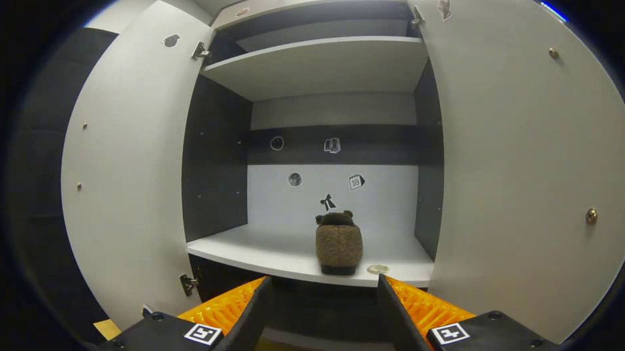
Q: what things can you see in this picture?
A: open cabinet, shelves, fuzzy brown object, stickers, orange gripper fingers
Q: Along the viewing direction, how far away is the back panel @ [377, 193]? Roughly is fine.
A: Its depth is about 22 inches.
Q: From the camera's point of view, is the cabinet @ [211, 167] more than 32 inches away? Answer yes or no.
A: No
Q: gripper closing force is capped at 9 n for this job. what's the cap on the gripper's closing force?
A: the closing force is capped at 9 n.
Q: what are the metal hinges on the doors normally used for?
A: letting the doors swing open and shut
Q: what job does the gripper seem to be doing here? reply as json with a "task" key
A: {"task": "reaching toward the brown fuzzy object in the open cabinet"}
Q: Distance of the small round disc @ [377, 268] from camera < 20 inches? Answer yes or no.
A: Yes
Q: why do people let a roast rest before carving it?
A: so it keeps its juices
